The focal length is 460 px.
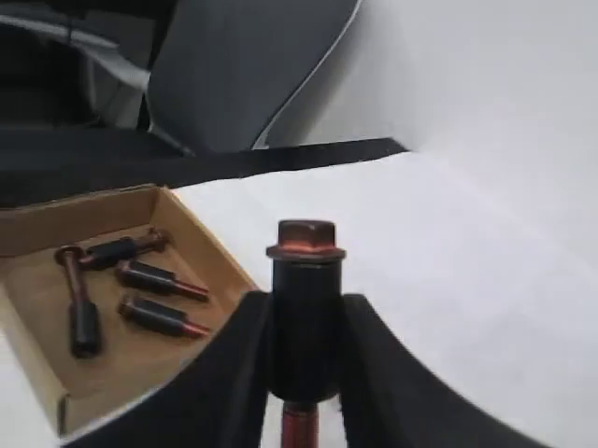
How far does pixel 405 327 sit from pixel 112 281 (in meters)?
0.261

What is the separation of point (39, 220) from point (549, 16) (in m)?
0.651

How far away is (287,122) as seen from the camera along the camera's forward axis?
1029 millimetres

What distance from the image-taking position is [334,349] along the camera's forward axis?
11.0cm

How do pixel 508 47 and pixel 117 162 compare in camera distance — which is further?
pixel 508 47

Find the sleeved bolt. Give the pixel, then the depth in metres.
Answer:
(305, 316), 0.107 metres

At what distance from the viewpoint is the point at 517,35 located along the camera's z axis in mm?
656

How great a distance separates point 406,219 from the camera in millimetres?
602

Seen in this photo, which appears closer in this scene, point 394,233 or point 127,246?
point 127,246

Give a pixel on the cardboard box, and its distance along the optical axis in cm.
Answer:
(56, 224), 37.0 cm

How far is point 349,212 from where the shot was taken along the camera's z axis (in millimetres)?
572

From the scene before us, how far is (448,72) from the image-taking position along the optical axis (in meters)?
0.741

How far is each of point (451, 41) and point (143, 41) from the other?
870 millimetres

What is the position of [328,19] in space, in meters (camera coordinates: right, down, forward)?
(0.049, -0.315, 0.788)

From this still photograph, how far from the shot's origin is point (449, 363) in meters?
0.413

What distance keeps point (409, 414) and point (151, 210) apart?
39.1 centimetres

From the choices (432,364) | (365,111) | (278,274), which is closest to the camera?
(278,274)

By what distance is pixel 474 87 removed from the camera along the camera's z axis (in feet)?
2.348

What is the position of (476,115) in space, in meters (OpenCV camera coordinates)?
(0.275, -0.138, 0.720)
